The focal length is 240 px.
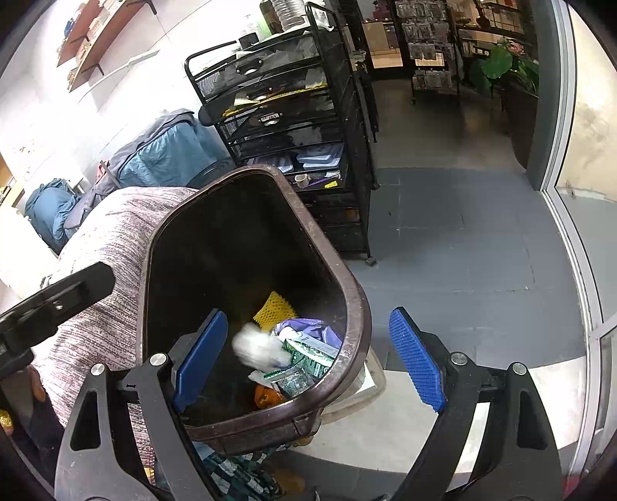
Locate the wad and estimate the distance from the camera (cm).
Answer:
(257,347), 31.2 cm

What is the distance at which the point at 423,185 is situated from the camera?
3.673 feet

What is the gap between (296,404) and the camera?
0.117m

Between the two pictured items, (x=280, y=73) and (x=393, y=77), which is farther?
(x=393, y=77)

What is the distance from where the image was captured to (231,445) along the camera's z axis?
4.35 inches

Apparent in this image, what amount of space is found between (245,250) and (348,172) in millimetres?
353

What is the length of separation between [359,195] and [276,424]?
25.74 inches

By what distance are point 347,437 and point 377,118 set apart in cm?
220.7

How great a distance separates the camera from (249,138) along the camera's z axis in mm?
596

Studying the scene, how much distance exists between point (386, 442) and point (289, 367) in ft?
1.656

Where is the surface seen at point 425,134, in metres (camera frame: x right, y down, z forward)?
(0.851, -0.846, 1.455)

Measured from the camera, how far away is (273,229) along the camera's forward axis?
37.6cm

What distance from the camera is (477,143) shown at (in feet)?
4.046

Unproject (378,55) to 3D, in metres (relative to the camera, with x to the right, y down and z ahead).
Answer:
(1.104, -3.113, 2.737)

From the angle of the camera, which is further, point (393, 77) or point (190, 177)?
point (393, 77)

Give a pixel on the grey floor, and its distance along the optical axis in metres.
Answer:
[463,251], 0.813 metres

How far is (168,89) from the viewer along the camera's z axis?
2.976 ft

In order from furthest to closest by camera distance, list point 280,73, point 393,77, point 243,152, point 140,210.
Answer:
point 393,77 > point 243,152 > point 280,73 > point 140,210

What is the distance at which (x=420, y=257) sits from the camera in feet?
2.839

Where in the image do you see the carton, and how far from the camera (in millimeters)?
(312, 352), 320 millimeters
